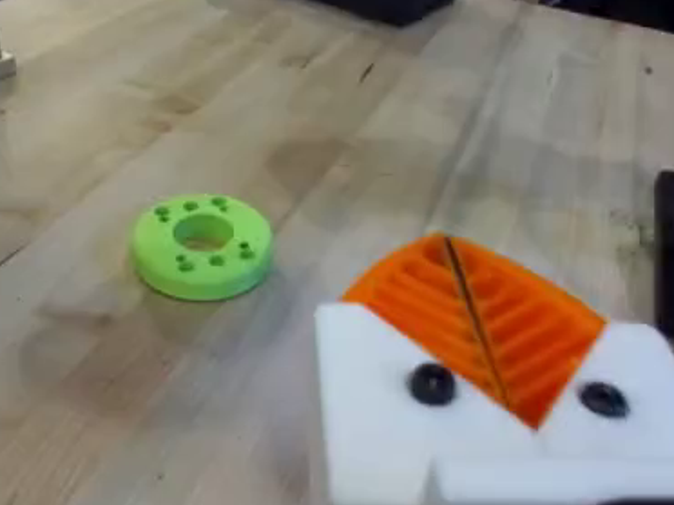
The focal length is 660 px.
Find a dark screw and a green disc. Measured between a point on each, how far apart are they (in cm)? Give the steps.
Dark screw: at (430, 381), depth ≈ 11.0 cm
Green disc: at (202, 243), depth ≈ 42.9 cm
Offset in the image plane ≈ 8.0 cm
Depth offset = 42.9 − 11.0 = 31.9 cm
Distance = √(offset in the image plane² + depth offset²) = √(8.0² + 31.9²) = 32.9 cm
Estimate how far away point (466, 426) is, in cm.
10.2
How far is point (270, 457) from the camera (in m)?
0.32
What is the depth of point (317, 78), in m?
0.65
